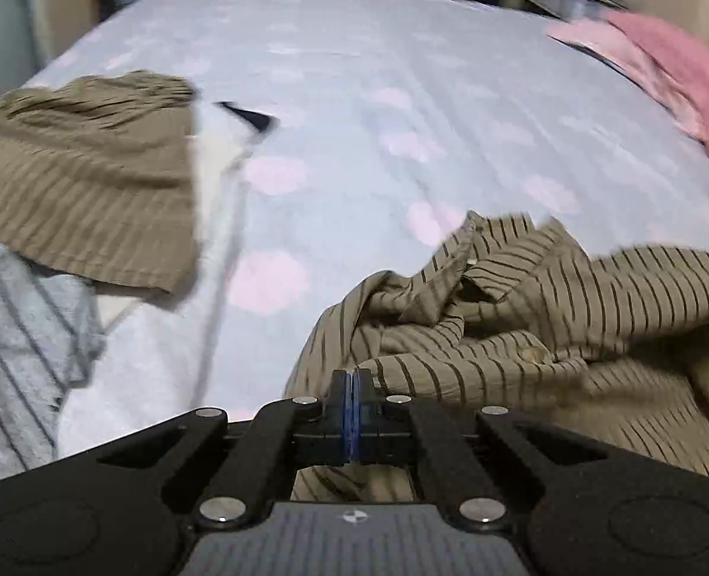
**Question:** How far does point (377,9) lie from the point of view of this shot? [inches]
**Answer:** It's roughly 38.9 in from the lens.

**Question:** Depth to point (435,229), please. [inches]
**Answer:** 16.0 in from the camera.

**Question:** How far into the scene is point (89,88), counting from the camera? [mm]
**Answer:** 420 mm.

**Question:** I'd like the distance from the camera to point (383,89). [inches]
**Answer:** Roughly 24.7 in.

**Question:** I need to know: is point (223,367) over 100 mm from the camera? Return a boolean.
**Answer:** true

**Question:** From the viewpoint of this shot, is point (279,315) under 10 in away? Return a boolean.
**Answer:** false

